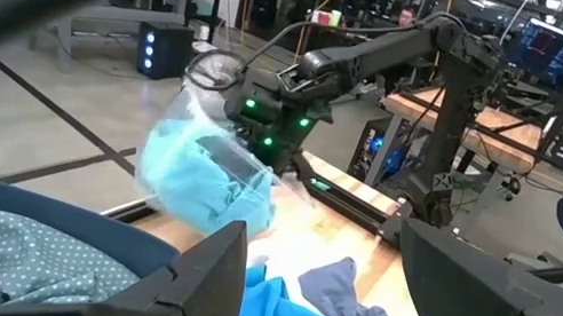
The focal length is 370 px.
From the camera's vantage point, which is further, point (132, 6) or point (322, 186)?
point (132, 6)

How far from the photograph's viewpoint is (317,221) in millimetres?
768

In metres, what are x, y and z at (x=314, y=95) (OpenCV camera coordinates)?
(0.047, -0.088, 0.531)

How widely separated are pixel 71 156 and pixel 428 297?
254.5 cm

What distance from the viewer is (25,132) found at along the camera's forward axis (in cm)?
237.6

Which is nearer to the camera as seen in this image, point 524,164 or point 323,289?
point 323,289

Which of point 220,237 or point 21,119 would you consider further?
point 21,119

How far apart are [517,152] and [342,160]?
144.2cm

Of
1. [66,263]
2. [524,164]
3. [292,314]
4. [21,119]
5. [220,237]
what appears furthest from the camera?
[21,119]

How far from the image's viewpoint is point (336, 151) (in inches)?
124.36

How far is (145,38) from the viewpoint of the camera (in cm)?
362.4

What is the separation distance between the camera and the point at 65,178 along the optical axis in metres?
2.082

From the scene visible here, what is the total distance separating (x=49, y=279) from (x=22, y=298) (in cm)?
2.6

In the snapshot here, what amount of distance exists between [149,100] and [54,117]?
2.768ft

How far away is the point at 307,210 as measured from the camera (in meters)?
0.798

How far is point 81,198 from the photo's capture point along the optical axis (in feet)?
6.425

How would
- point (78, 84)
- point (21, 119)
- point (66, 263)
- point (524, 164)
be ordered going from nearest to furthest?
point (66, 263) < point (524, 164) < point (21, 119) < point (78, 84)

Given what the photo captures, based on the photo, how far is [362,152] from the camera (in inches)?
108.21

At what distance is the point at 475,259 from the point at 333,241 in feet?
2.187

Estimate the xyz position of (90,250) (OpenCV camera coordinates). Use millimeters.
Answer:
(-204, 99, 400)

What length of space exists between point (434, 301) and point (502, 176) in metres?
2.073

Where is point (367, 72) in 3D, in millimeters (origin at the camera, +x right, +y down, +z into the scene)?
(130, -128, 558)

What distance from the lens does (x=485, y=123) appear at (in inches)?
70.60
